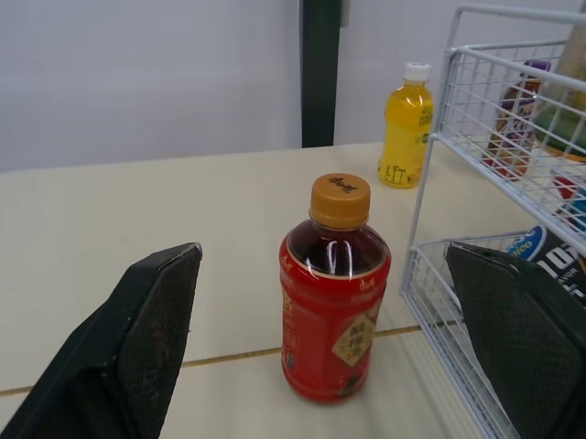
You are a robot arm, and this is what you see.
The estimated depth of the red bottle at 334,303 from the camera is 18 centimeters.
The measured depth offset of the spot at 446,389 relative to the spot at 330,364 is 4 centimeters.
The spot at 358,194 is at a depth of 17 centimeters.
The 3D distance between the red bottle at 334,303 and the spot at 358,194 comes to 6 centimeters.
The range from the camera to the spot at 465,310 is 9 centimeters.
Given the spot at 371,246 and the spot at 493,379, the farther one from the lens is the spot at 371,246.
